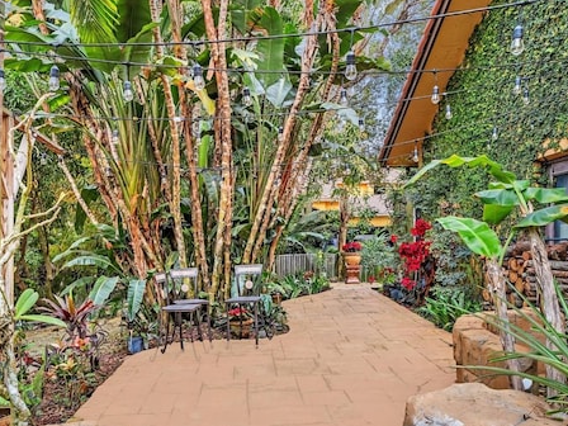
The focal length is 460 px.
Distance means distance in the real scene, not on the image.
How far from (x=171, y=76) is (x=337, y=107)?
1942mm

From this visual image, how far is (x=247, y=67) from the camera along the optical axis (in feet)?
19.1

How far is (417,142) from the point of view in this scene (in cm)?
1013

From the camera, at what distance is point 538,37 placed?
597 cm

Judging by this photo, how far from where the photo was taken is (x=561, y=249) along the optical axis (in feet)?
17.3

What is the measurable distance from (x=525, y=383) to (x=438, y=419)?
1.03 metres

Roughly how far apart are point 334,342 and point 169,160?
3.11 m

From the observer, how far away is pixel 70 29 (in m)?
4.35

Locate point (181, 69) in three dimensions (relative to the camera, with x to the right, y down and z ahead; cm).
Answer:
(-119, -165, 535)

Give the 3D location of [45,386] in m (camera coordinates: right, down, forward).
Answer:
(-2.05, 1.49, 3.73)

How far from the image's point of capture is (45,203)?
8136 mm

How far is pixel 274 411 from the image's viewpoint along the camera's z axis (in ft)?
10.6

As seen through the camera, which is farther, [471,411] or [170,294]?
[170,294]

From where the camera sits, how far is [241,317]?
5.68 metres

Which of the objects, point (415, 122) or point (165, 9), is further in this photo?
point (415, 122)

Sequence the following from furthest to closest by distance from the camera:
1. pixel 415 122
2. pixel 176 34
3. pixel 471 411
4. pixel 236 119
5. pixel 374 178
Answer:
pixel 374 178, pixel 415 122, pixel 236 119, pixel 176 34, pixel 471 411

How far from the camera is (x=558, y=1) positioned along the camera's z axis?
5534 millimetres

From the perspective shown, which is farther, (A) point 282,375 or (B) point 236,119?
(B) point 236,119

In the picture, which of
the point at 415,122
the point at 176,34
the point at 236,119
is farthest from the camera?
the point at 415,122

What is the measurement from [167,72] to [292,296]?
18.7 feet

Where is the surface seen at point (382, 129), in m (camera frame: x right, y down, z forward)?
(3.29, -2.79, 16.34)

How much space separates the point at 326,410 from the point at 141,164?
3672 millimetres

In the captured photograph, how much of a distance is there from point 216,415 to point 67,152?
6.17 m
